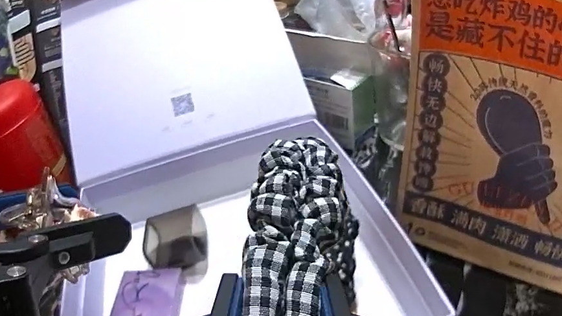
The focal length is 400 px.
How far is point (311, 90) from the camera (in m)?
0.393
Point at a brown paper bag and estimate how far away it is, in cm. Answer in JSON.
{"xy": [529, 101], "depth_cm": 18.5}
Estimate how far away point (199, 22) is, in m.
0.363
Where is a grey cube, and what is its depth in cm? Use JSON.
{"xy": [176, 240], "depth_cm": 28.8}
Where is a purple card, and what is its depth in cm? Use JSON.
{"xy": [140, 308], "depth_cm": 26.1}
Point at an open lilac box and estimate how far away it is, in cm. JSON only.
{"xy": [425, 295], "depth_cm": 21.1}
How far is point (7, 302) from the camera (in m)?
0.099
